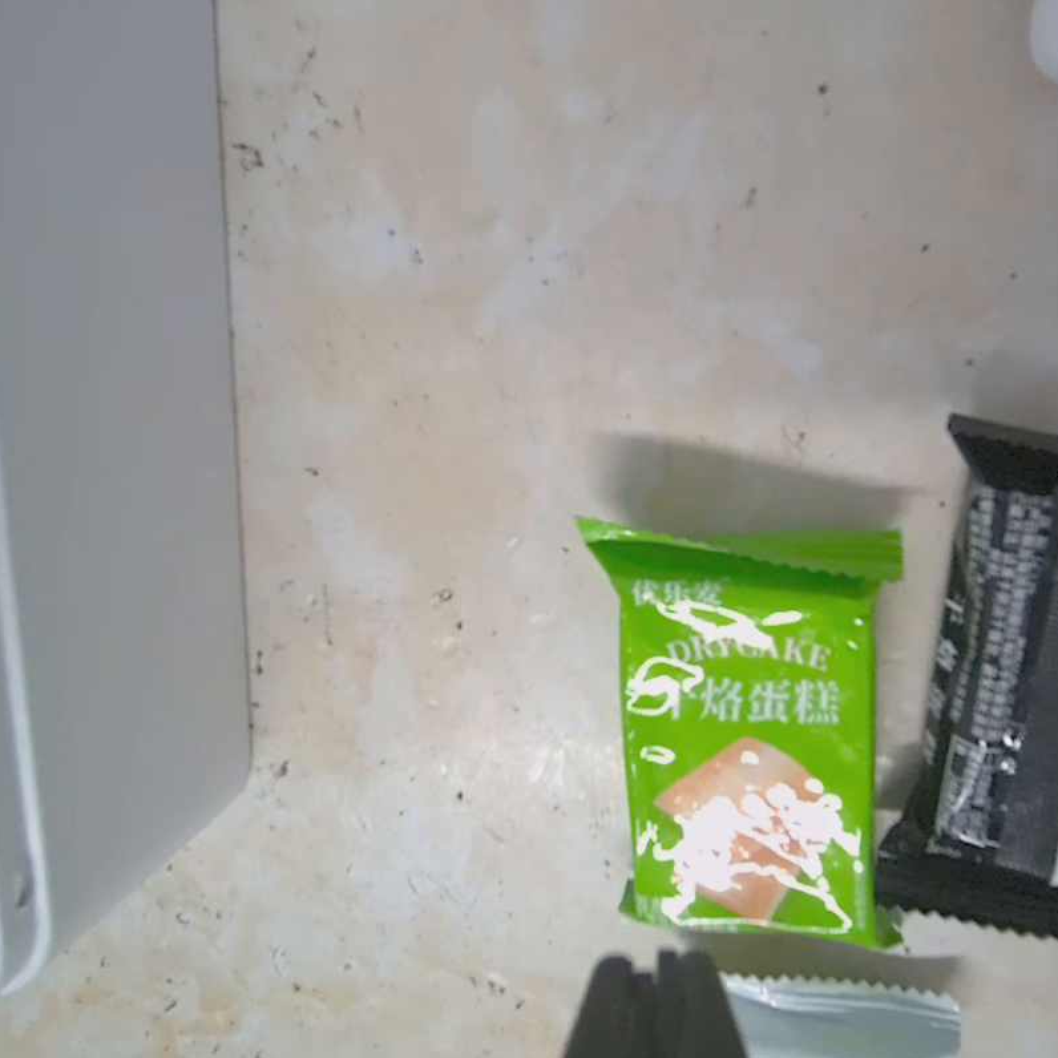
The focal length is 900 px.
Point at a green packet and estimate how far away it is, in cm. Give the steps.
Location: (748, 616)
Endpoints: (736, 930), (741, 537)
Span in pixels = √((741 - 736)² + (930 - 537)²) = 393 px
Real span ≈ 6.7 cm
Depth = focal length × real span / span in pixels = 900 × 6.7 / 393 = 15.3 cm
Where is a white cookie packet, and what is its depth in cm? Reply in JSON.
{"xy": [847, 1048], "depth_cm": 16.5}
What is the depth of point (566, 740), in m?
0.18
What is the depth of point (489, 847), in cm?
18.9
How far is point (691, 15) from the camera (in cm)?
14.1
